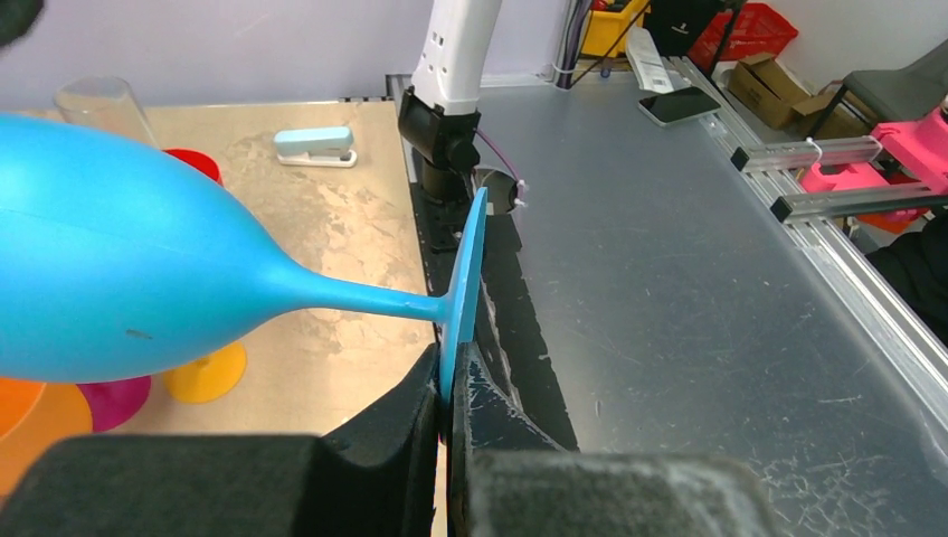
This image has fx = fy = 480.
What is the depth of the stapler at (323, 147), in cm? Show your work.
Actual span ≈ 9.8 cm
Endpoints: (276, 147), (350, 147)
Span in the image = 350 − 276 = 74 px
Depth = focal length × actual span ÷ span in the image = 480 × 9.8 ÷ 74 = 63.6 cm
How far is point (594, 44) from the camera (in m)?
0.83
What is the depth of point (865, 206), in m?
0.70
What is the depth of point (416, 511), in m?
0.06
